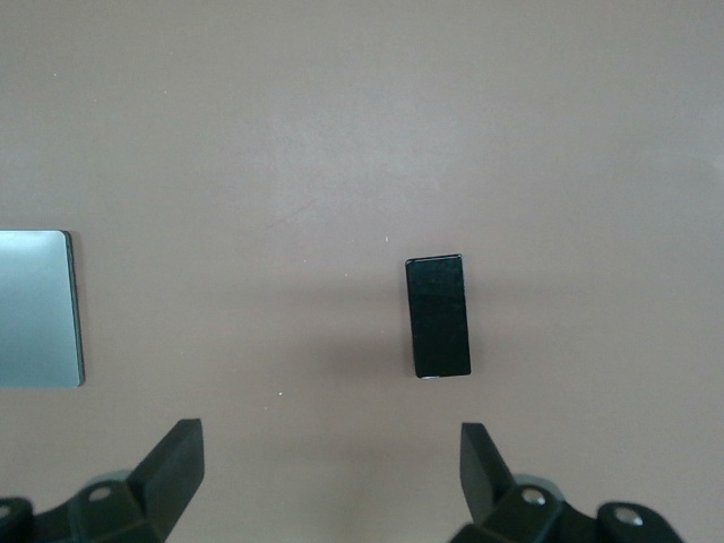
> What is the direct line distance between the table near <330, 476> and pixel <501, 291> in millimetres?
roughly 342 mm
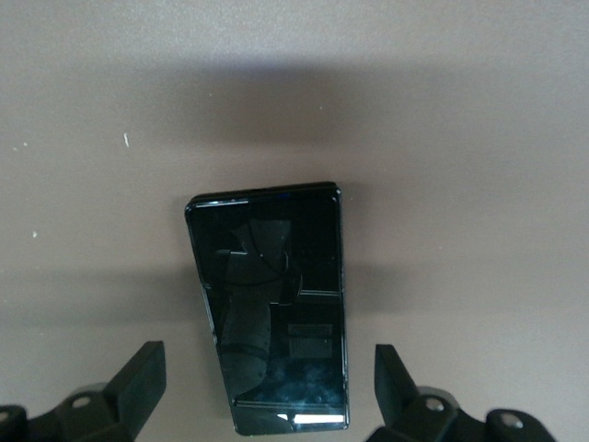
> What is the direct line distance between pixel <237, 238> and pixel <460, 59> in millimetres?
roughly 124 mm
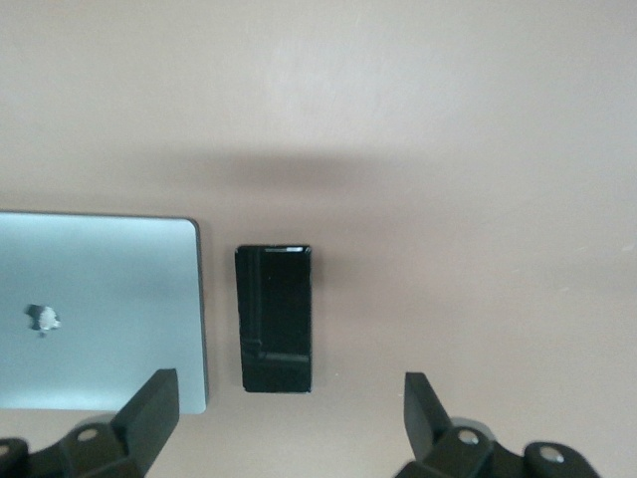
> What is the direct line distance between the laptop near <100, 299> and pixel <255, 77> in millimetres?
roughly 256 mm
